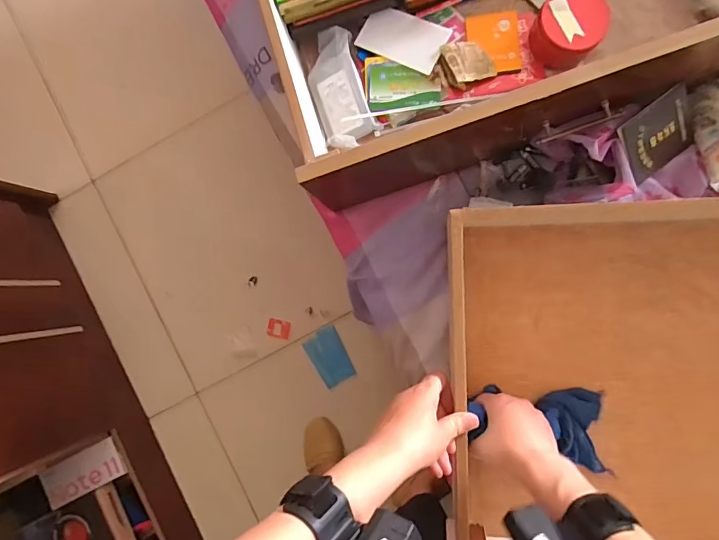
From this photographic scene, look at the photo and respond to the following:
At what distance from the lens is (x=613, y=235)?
1.775ft

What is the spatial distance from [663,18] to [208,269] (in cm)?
99.6

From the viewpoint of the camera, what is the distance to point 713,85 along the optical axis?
0.534 meters

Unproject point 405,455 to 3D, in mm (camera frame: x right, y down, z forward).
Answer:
(38, 152, 378)

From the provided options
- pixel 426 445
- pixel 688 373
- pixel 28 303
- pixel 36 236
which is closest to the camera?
pixel 426 445

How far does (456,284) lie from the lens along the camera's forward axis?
457 mm

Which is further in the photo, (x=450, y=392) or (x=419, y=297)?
(x=419, y=297)

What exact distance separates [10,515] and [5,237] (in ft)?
2.123

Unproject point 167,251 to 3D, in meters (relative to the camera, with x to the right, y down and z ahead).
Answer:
(-0.485, -0.046, 1.167)

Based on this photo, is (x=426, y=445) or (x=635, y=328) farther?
(x=635, y=328)

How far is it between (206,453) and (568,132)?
1050 mm

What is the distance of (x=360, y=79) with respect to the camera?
22.07 inches

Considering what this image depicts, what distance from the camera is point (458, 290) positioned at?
1.498 feet

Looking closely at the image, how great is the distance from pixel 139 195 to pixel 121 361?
41.9 cm

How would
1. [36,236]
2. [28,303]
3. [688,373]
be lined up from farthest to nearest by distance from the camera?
[36,236]
[28,303]
[688,373]

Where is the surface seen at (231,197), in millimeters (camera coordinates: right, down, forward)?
(-322, -182, 1163)

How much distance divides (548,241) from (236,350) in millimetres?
827

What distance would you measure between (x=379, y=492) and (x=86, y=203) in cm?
114.2

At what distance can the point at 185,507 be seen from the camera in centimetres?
109.6

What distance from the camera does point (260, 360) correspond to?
113.6cm

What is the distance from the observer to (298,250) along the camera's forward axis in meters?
1.123

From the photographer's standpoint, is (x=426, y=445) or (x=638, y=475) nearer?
(x=426, y=445)

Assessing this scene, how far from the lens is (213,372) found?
3.754 ft
